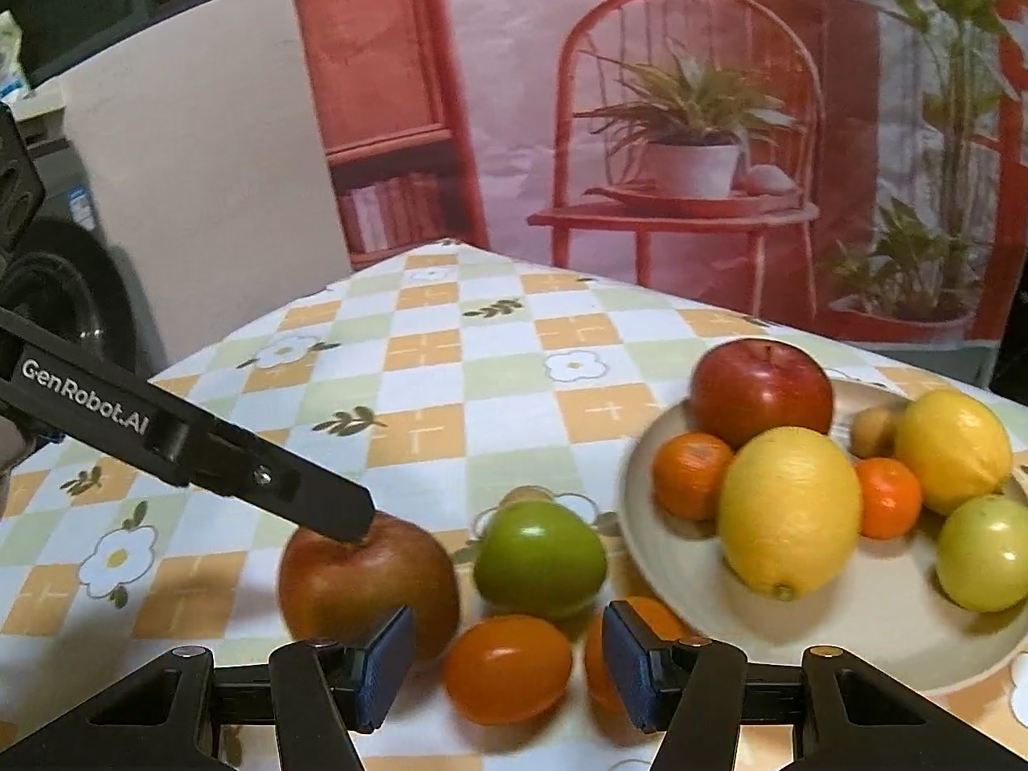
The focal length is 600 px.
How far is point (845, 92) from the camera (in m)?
0.677
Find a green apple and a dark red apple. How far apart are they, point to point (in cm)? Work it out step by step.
Green apple: at (542, 563), depth ≈ 20.2 cm
Dark red apple: at (747, 385), depth ≈ 24.0 cm
Difference in the image plane ≈ 11.3 cm
Depth difference = 24.0 - 20.2 = 3.8 cm
Straight-line distance = √(difference in the image plane² + depth difference²) = √(11.3² + 3.8²) = 11.9 cm
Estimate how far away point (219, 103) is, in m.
0.929
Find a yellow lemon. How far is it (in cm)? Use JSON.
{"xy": [792, 494], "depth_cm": 18.8}
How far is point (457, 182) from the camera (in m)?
0.789
